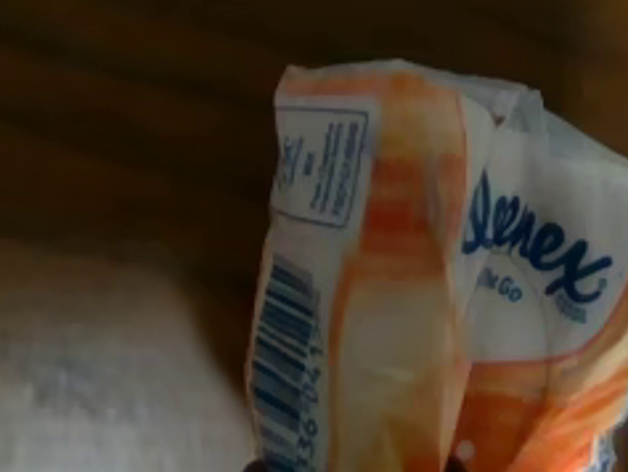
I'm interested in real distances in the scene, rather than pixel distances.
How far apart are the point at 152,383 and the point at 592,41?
0.083m

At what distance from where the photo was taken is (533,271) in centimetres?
8.7

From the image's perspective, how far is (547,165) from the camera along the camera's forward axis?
8.7cm

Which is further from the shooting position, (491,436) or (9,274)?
(9,274)

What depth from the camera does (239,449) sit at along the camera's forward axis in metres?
0.131

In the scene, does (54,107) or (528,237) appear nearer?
(528,237)

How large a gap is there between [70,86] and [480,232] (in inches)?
2.38

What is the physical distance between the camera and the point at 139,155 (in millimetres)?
118

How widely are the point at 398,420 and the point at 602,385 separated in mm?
30

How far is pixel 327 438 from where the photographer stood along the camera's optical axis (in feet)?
0.246

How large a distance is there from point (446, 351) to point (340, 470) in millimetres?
14

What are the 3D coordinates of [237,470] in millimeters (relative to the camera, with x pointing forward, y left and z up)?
(132, 12, -36)

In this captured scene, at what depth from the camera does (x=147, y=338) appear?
0.124m

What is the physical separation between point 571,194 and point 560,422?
2.5 cm

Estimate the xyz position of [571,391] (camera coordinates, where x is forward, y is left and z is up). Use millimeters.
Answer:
(91, -27, -16)

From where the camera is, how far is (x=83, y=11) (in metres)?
0.112

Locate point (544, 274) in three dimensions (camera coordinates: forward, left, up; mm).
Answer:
(87, -23, -4)

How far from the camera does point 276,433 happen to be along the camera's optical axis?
7.9cm

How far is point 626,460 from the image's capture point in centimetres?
13.5

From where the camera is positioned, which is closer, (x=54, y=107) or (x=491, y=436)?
(x=491, y=436)

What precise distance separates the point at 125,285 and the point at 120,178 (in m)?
0.015
